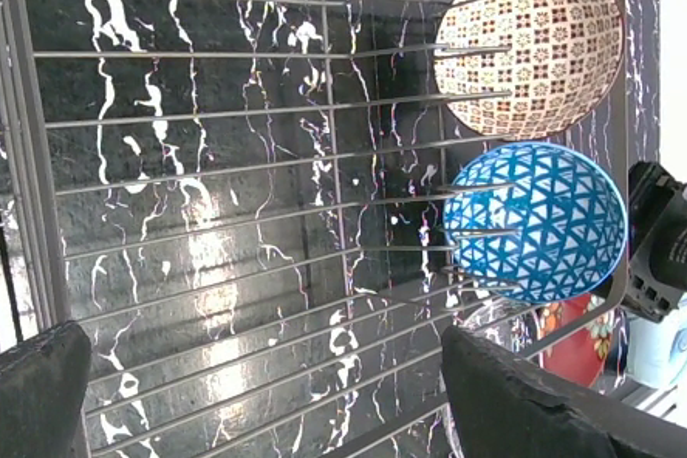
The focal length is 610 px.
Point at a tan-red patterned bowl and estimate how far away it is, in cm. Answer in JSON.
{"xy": [557, 14], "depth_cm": 37.9}
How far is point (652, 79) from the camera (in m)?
0.716
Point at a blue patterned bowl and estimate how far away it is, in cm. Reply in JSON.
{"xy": [560, 206], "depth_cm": 39.3}
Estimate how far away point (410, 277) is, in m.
0.462
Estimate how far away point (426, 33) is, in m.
0.454
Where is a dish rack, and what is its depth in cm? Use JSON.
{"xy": [338, 285], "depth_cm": 41.5}
